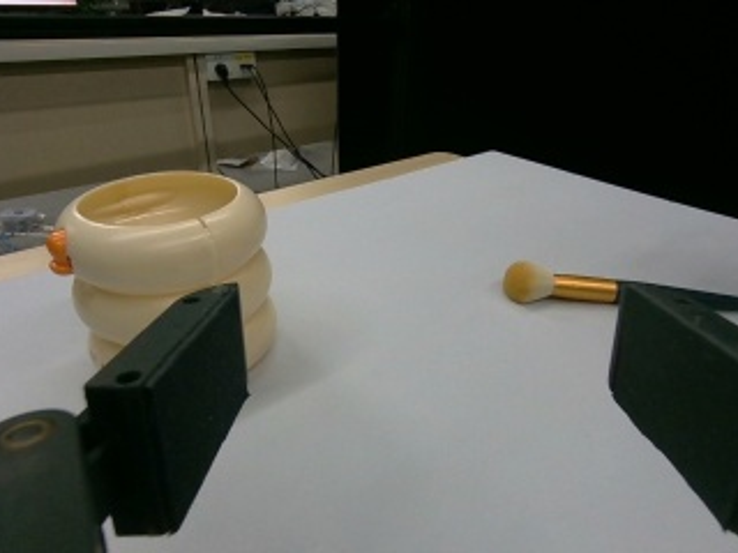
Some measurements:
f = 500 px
Is the spot at (155,150) at less than 300 cm from the camera? -> yes
Camera-to-spot at (241,150) range? Measure in cm. Round it. Reply in plain English. -> The spot at (241,150) is at a depth of 184 cm.
distance from camera to the spot at (374,256)? Measure in cm. Round it. Reply in plain English. -> The depth of the spot at (374,256) is 42 cm.
Which one is more distant from the lens: the spot at (605,203) or the spot at (330,160)? Reply in plain English. -> Between the spot at (330,160) and the spot at (605,203), the one that lies farther from the camera is the spot at (330,160).
Depth reading at the spot at (610,418)? Measure in cm. Round it. Reply in plain English. -> Along the camera's viewing axis, the spot at (610,418) is 26 cm out.
Tell me the distance from the viewpoint to the spot at (566,473). Measure in cm. Round it. Reply in plain English. -> The distance between the camera and the spot at (566,473) comes out to 23 cm.
Estimate the true distance between the spot at (241,150) and the spot at (610,418). Measure in cm. Round it. Reply in plain English. -> Straight-line distance, the spot at (241,150) to the spot at (610,418): 177 cm.
